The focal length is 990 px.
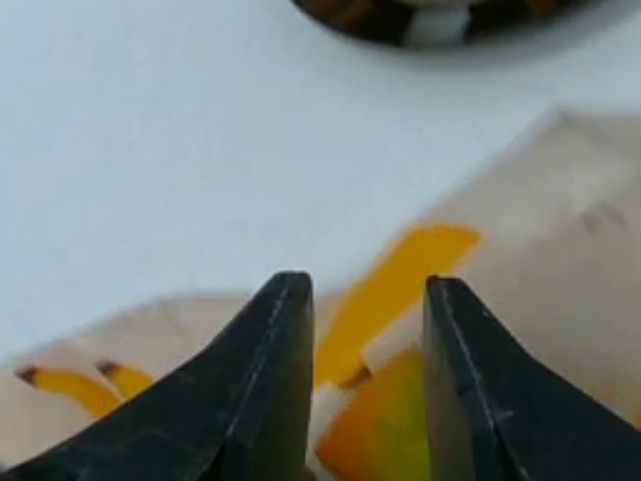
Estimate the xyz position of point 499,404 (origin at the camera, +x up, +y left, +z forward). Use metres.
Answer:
(-0.015, -0.017, 0.094)

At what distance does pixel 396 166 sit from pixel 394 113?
0.027 m

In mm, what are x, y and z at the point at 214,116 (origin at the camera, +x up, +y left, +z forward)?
(63, 53, 496)

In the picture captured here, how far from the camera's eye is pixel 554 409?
0.303ft

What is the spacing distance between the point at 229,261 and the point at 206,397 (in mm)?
365

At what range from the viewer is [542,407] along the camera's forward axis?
0.305 ft

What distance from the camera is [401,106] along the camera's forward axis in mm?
447

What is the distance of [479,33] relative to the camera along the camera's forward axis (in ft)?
1.361

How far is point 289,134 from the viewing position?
0.470m

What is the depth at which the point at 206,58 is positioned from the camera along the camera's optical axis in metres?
0.512

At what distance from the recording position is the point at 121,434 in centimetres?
8.8

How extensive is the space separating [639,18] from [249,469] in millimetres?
366

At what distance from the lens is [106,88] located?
21.26 inches

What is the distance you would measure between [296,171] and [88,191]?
123 millimetres

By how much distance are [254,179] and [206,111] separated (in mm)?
53

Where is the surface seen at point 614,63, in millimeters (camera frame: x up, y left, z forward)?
(74, -124, 406)

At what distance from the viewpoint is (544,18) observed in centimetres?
40.2
